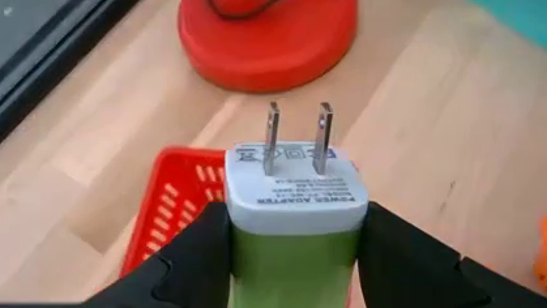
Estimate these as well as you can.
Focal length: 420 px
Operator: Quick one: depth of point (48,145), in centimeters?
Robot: Approximately 32.3 cm
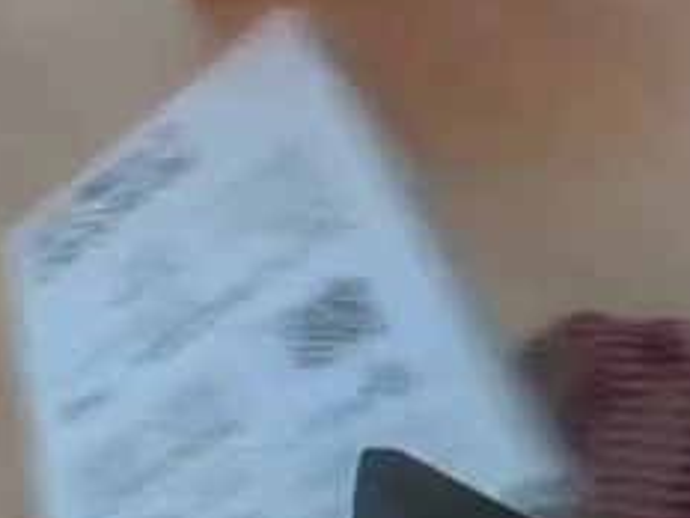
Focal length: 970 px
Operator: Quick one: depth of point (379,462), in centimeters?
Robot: Approximately 10.5 cm
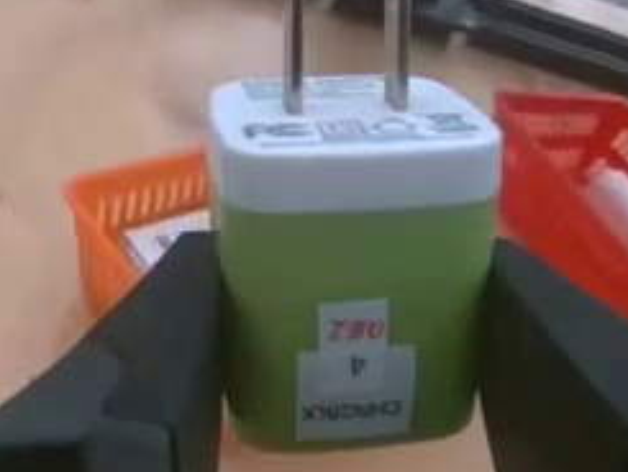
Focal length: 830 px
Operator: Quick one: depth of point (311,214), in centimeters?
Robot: Approximately 8.9 cm
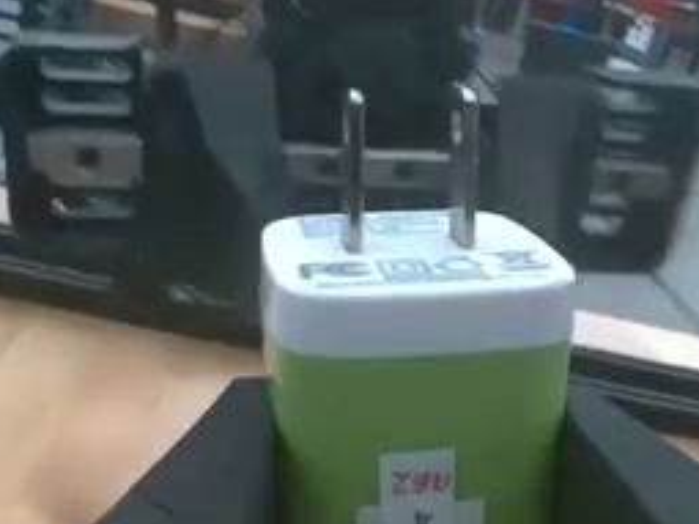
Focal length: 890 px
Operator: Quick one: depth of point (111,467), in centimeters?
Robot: Approximately 43.9 cm
